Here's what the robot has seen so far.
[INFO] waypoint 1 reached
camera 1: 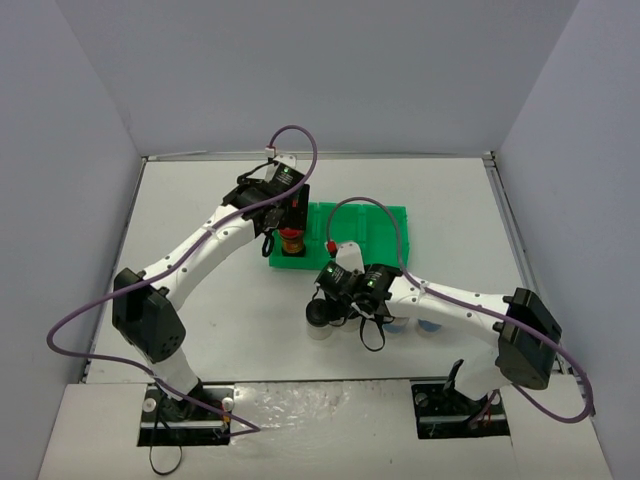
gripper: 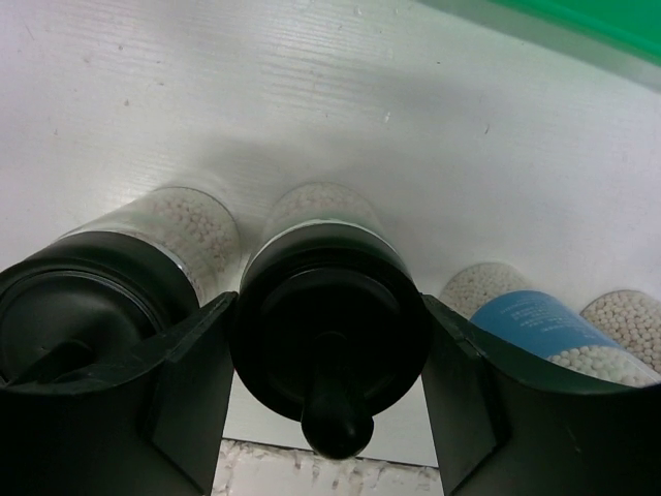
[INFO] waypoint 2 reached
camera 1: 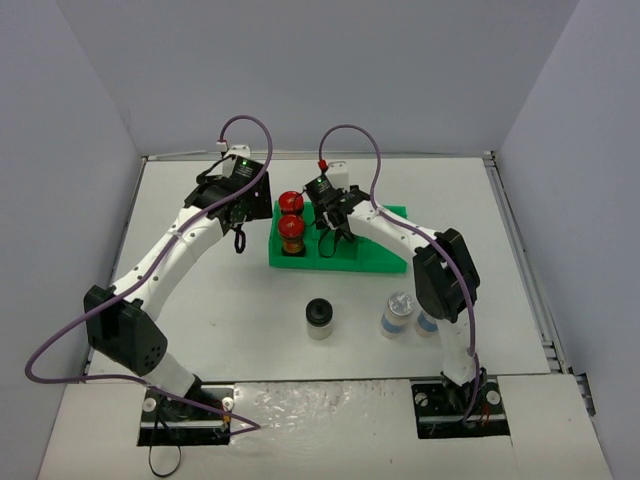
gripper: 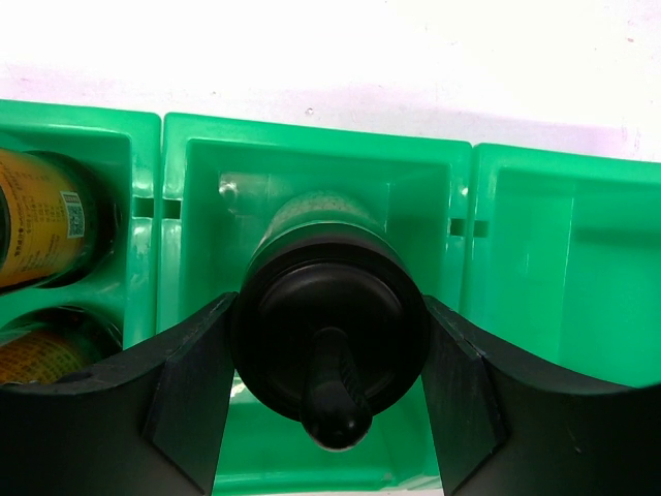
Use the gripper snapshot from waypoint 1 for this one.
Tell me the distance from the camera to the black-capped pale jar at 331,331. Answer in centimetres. 11.8
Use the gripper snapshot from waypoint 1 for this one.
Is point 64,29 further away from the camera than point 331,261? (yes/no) yes
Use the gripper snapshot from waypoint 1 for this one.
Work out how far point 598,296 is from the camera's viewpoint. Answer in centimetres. 24.4
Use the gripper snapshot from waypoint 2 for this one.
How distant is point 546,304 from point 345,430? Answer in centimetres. 22.3
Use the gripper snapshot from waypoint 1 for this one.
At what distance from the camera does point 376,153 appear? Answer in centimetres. 21.2
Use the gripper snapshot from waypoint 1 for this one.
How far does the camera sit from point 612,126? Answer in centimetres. 21.3
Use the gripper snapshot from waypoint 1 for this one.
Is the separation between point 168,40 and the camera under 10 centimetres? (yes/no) no
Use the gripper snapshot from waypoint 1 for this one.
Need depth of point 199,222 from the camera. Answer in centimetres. 18.5
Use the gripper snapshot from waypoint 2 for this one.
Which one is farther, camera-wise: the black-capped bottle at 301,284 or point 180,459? black-capped bottle at 301,284
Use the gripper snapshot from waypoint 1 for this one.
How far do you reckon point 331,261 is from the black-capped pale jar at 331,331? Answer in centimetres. 2.0
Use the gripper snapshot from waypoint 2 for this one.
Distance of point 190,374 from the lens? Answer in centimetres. 9.6
